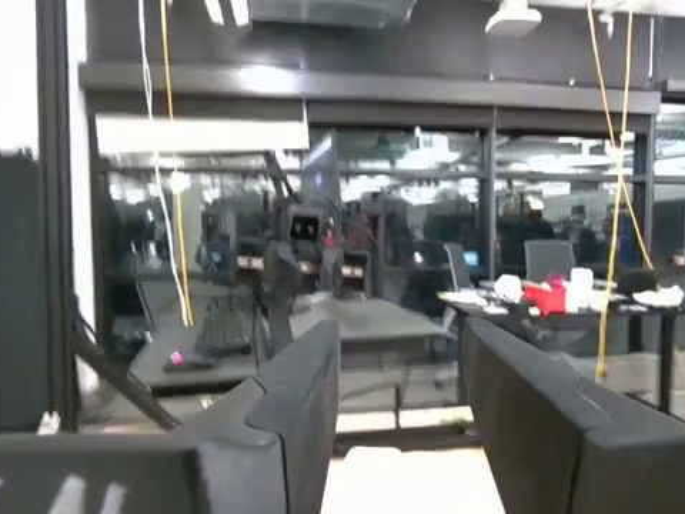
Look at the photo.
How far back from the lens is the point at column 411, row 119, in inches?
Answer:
Its depth is about 149.0 in.
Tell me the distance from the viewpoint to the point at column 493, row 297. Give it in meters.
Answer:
Approximately 2.777 m.
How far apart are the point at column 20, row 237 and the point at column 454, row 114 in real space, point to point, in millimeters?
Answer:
The distance is about 3269 mm.
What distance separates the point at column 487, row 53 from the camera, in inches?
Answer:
Close to 146.6 in.
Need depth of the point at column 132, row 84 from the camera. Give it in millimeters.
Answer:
The camera is 3443 mm from the point at column 132, row 84.
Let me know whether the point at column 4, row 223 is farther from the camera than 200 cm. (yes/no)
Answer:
yes
